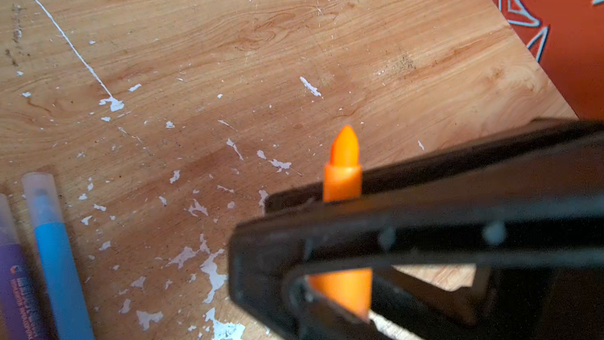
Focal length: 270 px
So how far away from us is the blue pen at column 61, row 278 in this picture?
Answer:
about 0.177 meters
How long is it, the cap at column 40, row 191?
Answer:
about 0.036 meters
